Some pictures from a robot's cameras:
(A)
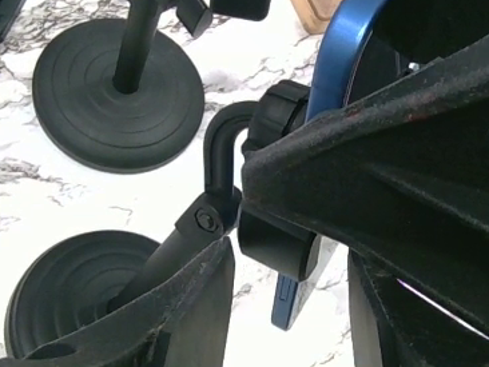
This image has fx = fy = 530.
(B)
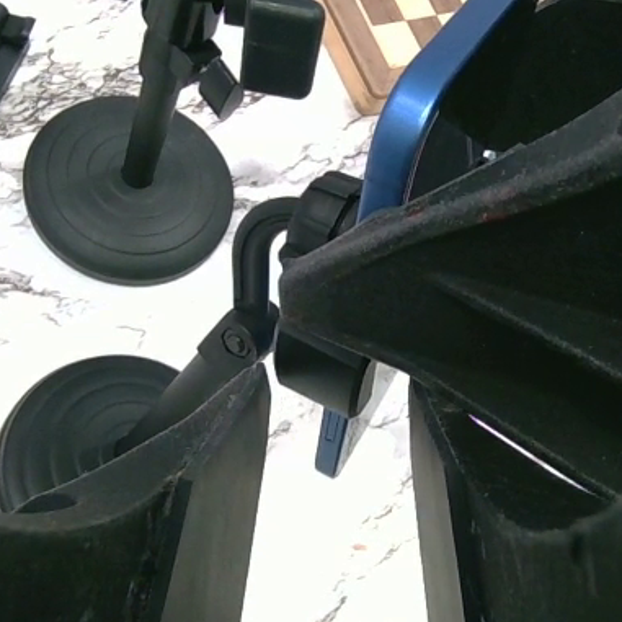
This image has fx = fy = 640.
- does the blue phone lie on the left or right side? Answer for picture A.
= right
